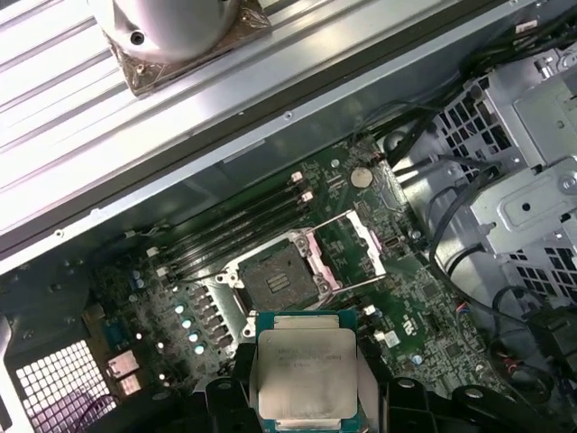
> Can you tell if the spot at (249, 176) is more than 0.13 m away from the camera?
Yes
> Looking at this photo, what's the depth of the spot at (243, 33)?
Roughly 0.360 m
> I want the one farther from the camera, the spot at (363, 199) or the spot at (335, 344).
The spot at (363, 199)
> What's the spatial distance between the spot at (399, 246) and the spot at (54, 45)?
Roughly 0.411 m
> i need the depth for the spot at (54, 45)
Roughly 0.374 m
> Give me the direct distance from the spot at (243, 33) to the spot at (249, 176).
Roughly 0.161 m
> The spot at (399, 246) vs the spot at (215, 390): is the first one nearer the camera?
No
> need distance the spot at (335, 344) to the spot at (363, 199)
Roughly 0.203 m
